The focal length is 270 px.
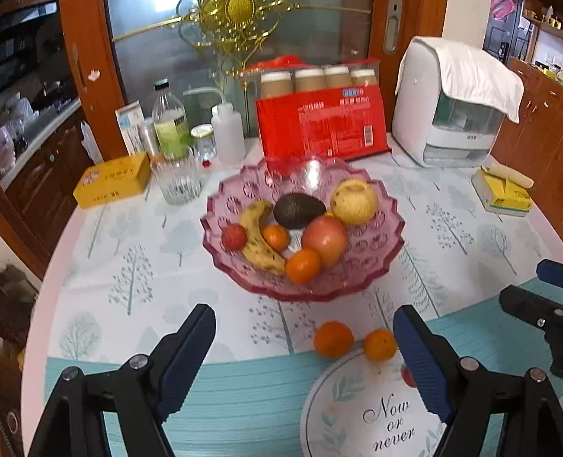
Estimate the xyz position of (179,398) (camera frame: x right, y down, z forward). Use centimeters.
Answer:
(-3.5, 5.6, 7.1)

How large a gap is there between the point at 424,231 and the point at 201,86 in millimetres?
580

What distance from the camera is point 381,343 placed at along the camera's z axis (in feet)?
0.861

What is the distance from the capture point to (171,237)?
424mm

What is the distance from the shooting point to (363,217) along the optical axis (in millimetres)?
346

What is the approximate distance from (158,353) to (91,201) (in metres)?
0.573

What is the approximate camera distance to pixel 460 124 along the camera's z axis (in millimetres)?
447

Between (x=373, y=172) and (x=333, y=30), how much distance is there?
14.08 inches

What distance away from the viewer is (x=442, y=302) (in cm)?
32.1

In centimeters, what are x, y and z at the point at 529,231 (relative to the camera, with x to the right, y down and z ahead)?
(54.7, -0.1, 39.9)

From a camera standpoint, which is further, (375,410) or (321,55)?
(321,55)

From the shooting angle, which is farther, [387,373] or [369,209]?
[369,209]

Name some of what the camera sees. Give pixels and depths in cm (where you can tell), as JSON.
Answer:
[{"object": "pink glass bowl", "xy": [371, 264]}, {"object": "avocado", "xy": [298, 210], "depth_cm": 38.8}, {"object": "yellow box", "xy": [112, 178], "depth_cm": 48.0}, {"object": "yellow apple", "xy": [353, 201], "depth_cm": 34.0}, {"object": "cloth", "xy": [473, 77], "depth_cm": 35.4}, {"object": "red apple", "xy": [325, 239], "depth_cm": 33.4}]

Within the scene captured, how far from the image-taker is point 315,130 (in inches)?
18.20

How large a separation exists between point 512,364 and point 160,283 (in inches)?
21.36

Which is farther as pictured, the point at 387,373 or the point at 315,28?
the point at 315,28

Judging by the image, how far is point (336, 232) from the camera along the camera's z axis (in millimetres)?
336

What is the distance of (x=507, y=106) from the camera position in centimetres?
37.9
